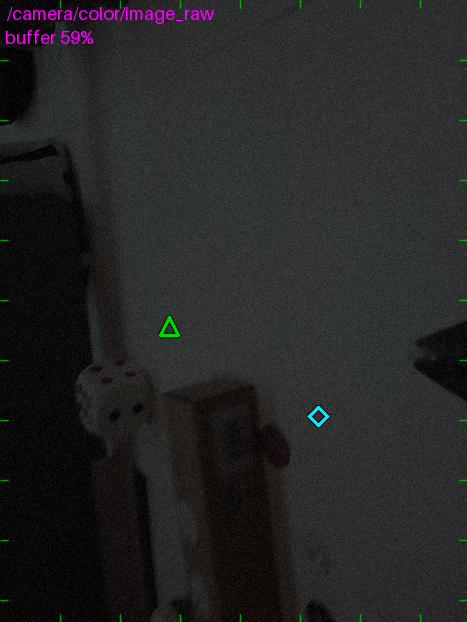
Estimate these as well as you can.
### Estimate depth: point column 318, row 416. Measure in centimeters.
37.2

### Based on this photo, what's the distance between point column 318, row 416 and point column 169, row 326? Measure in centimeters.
25.1

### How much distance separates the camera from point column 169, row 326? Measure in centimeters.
56.8

